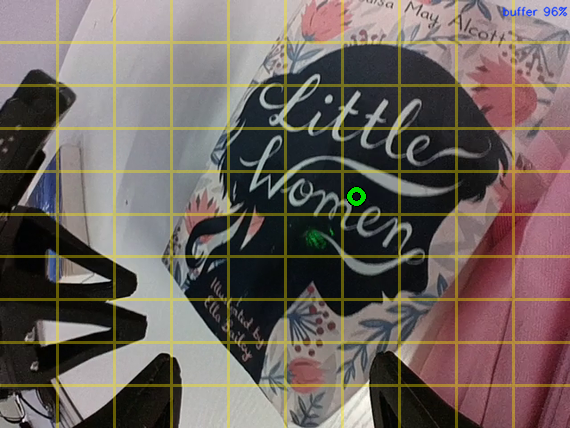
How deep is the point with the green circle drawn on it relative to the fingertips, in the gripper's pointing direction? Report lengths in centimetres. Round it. Looks like 4 cm.
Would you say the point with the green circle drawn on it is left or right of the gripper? I'd say right.
